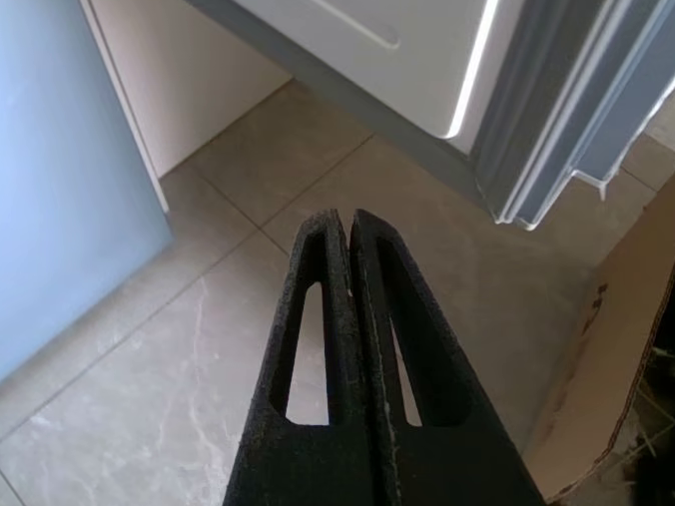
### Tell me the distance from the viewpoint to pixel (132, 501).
Somewhere near 101.7 centimeters.

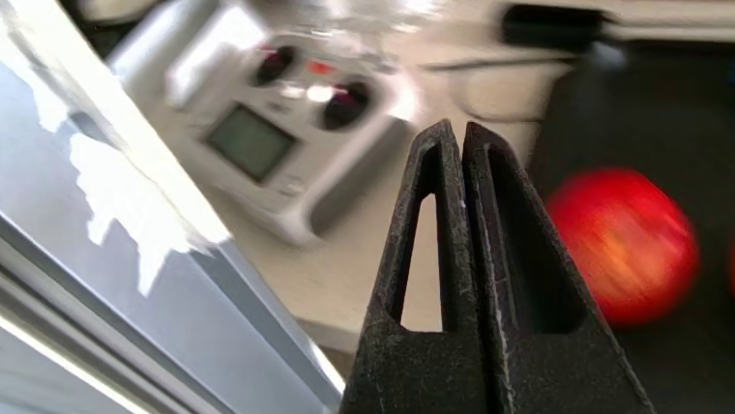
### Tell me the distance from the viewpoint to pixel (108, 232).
Somewhere near 25.7 centimeters.

